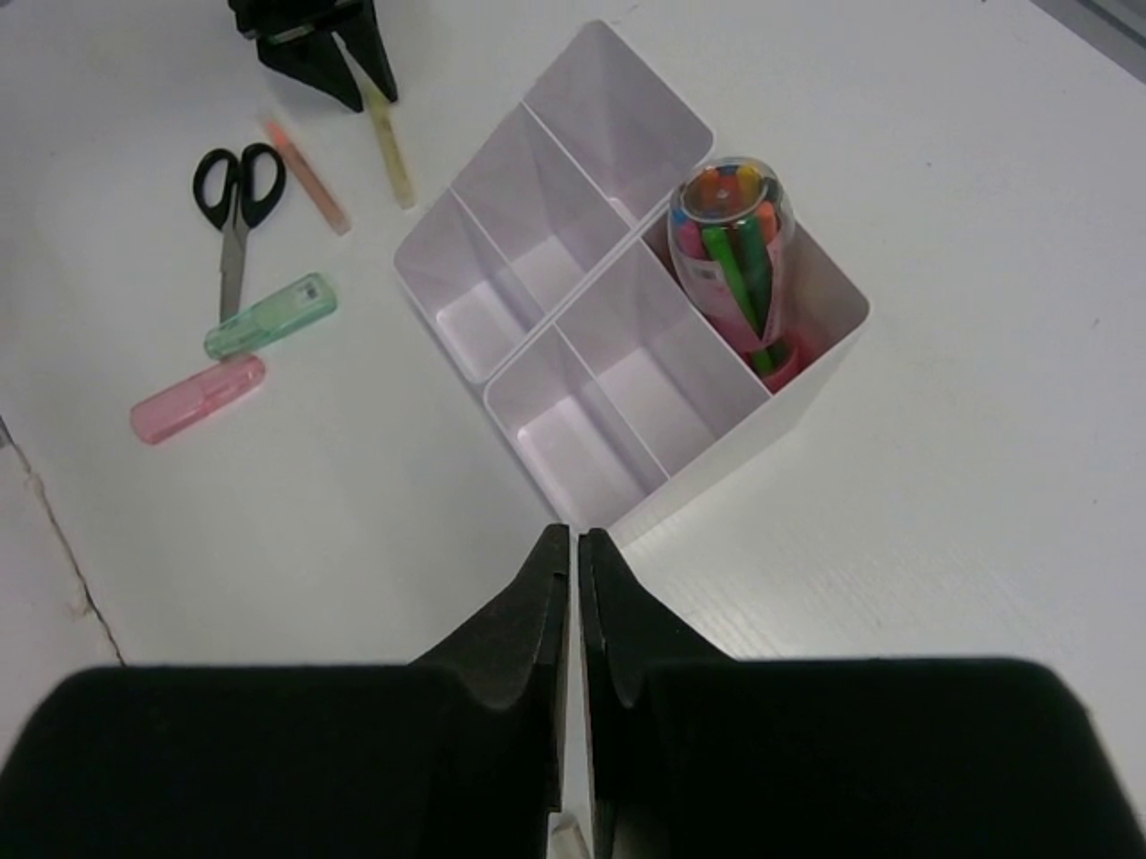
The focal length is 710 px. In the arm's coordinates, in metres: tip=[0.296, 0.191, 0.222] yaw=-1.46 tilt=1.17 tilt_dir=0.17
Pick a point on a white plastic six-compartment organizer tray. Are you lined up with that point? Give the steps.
White plastic six-compartment organizer tray: at (595, 126)
Going straight down, the gripper lands at: (630, 613)
Offset right in the picture ≈ -0.009 m
Offset up in the picture ≈ 0.250 m
Picture right, in the arm's axes = (cos(yaw), sin(yaw)) = (cos(-1.46), sin(-1.46)) = (0.111, -0.994)
Picture up, in the arm's axes = (-sin(yaw), cos(yaw)) = (0.994, 0.111)
Move = offset right × picture right + offset up × picture up = -0.009 × (0.111, -0.994) + 0.250 × (0.994, 0.111) = (0.248, 0.037) m
New position = tip + move = (0.296, 0.191) + (0.248, 0.037) = (0.544, 0.228) m
Length of the move = √(0.248² + 0.037²) = 0.251 m
Lined up (within 0.02 m)? 0.251 ≥ 0.02, so no
